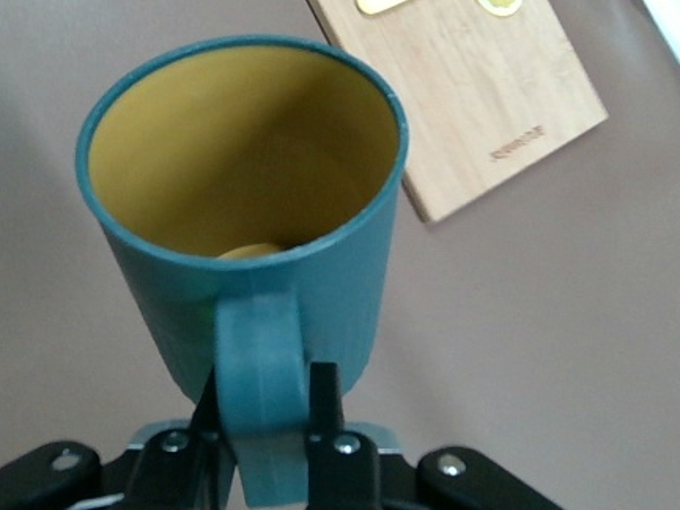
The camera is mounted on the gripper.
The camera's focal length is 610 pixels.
1. Is the rectangular wooden cutting board @ (495, 90) at a smaller or larger distance from the camera than the cup? Say closer or farther.
Farther
2. Direction check: does moving the cup to the rectangular wooden cutting board @ (495, 90) mean going left or right in the image?
Right
